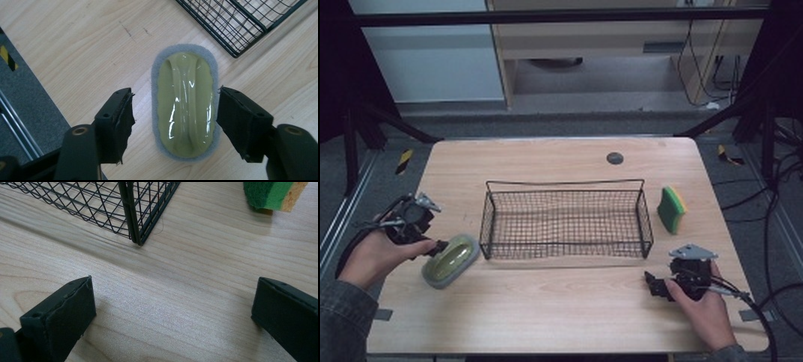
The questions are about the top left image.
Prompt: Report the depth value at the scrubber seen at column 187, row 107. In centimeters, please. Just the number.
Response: 17.2

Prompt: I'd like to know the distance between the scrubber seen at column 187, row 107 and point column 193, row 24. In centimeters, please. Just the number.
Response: 11.3

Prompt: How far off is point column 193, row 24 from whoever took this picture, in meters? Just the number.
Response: 0.214

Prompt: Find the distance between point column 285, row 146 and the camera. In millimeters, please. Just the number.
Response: 60

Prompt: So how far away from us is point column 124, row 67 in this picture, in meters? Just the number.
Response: 0.223

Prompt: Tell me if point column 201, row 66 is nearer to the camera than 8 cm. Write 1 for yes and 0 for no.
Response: 0

